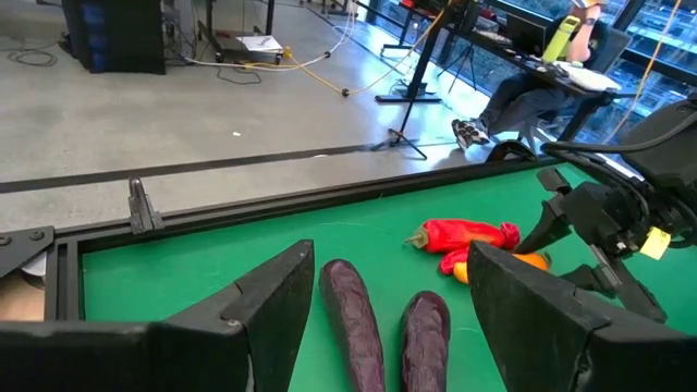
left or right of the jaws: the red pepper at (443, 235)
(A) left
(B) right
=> B
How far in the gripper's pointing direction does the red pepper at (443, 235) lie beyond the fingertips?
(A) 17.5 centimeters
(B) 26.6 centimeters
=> B
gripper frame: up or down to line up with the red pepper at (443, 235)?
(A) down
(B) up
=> A
